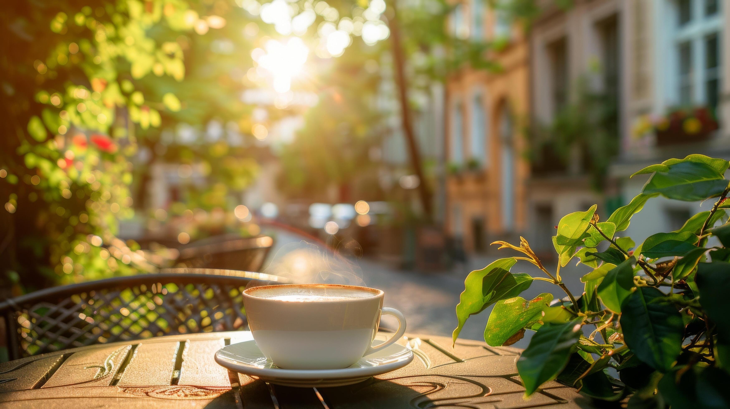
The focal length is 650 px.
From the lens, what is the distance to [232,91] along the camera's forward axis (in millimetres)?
10875

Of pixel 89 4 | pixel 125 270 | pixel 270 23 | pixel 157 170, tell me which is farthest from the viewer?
pixel 157 170

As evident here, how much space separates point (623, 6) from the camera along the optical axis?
38.4ft

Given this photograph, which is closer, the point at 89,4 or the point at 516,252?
the point at 89,4

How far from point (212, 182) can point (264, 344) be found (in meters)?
13.7

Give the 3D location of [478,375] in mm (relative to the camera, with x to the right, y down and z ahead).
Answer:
(224, 337, 1280)

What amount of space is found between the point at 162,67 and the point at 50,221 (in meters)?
1.20

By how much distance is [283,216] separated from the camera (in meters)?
37.0

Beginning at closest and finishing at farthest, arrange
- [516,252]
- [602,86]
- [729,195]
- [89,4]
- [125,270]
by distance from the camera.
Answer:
[729,195] → [89,4] → [125,270] → [602,86] → [516,252]

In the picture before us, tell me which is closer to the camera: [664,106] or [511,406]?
[511,406]

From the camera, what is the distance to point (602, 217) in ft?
40.7

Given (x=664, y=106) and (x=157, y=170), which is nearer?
(x=664, y=106)

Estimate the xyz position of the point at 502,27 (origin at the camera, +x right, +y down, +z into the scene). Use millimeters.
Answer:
(3733, -4808, 17609)

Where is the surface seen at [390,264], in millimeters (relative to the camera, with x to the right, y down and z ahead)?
(581, 1385, 14898)

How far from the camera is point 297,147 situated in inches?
1741

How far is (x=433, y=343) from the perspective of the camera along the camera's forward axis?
1626 mm

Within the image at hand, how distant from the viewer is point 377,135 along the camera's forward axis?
36.9m

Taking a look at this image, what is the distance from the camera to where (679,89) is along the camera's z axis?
10492mm

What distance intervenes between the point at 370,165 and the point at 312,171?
6.83m

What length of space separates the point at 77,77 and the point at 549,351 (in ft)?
10.6

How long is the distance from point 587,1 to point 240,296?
12829mm

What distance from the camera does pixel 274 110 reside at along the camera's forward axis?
492 inches

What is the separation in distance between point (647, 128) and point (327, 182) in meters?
35.8
